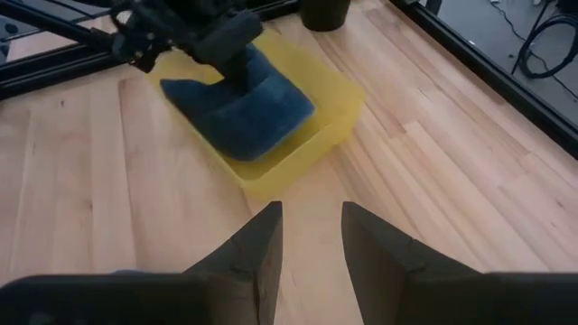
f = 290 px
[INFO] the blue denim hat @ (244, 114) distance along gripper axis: 24.6 centimeters.
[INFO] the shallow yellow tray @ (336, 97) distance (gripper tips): 31.1 centimeters.
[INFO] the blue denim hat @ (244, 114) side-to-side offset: Left 6.1 centimeters.
